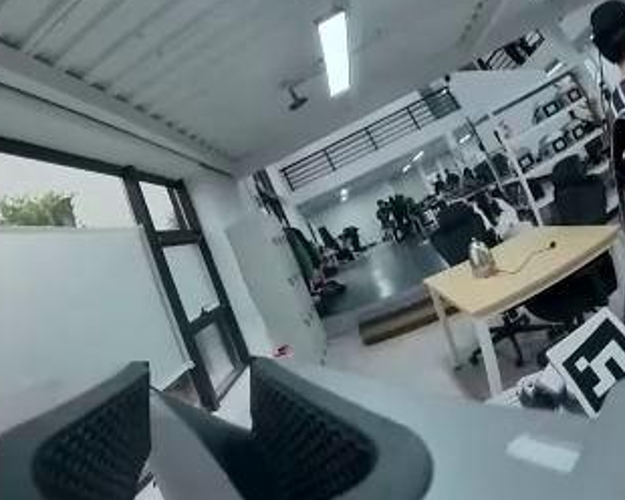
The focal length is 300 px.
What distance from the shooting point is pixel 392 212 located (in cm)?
475.2

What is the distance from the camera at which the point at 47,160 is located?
4.504ft

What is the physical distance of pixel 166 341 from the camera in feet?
6.72

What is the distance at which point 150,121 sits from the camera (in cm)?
210.7

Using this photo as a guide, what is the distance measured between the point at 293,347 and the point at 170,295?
53.96 inches

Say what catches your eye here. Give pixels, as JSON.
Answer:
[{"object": "pale desk", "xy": [527, 263]}]

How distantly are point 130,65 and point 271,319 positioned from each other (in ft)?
8.44

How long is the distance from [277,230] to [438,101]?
132.32 inches

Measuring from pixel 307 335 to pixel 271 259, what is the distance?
0.83 meters

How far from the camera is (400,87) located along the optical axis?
3.83 metres

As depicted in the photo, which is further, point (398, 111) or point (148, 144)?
point (398, 111)

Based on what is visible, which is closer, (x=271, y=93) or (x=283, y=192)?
(x=271, y=93)

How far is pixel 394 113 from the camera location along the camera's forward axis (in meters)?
4.59

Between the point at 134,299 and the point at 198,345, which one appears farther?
the point at 198,345

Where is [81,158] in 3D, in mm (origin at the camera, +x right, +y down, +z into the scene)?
(-1632, -666, 1696)

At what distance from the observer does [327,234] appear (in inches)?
187.73

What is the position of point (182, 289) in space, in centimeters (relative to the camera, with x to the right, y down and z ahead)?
(-111.2, 37.0, 250.2)

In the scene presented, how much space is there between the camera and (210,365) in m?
2.64
